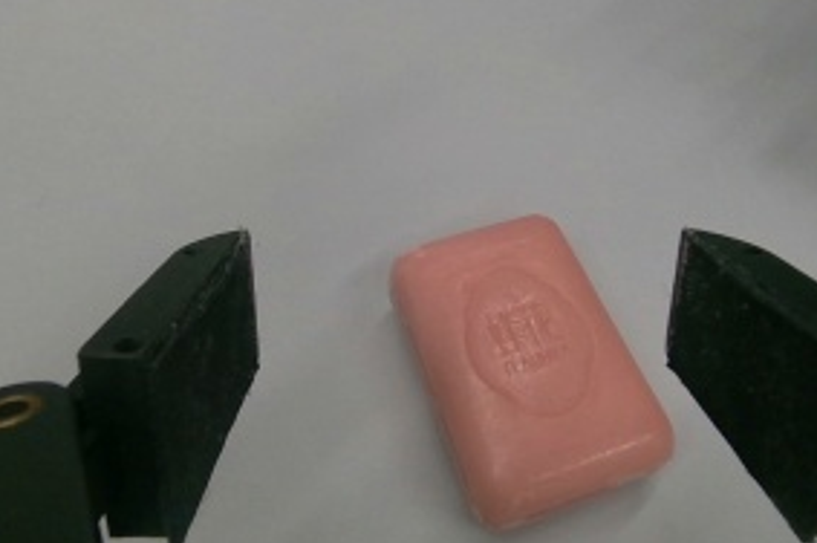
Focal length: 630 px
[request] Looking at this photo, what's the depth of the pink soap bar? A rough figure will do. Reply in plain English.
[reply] About 15 centimetres.
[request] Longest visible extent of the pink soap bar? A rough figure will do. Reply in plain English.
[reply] 7 centimetres end to end.
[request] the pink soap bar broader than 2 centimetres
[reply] Yes
